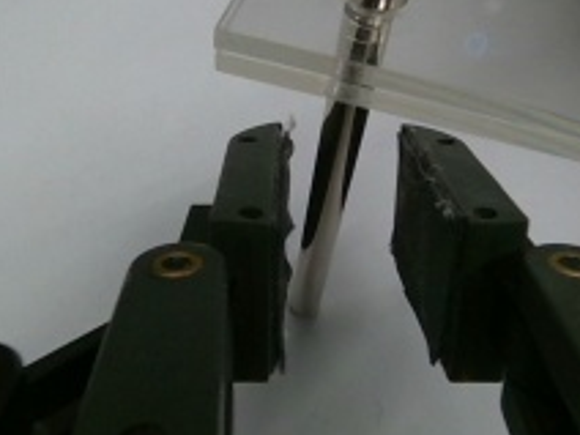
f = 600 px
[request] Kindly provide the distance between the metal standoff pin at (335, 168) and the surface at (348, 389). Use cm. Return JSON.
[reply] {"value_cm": 4.5}
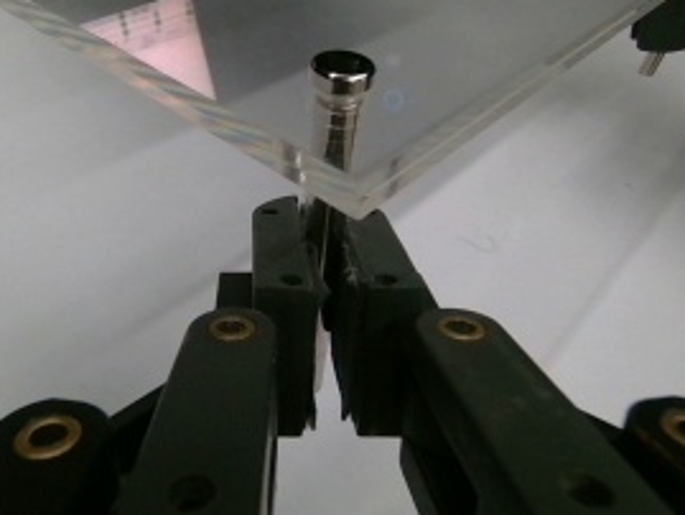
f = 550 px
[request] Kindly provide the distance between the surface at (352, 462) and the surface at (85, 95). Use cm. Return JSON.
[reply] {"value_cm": 15.2}
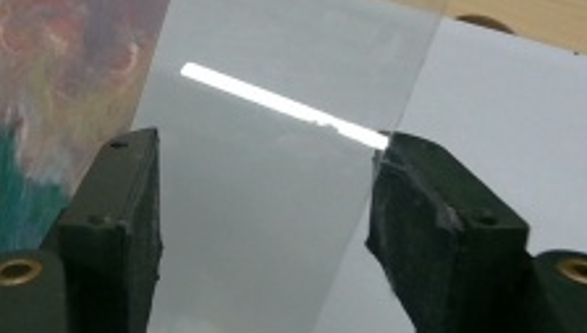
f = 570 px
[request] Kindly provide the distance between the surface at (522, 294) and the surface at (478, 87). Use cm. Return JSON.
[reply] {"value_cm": 28.3}
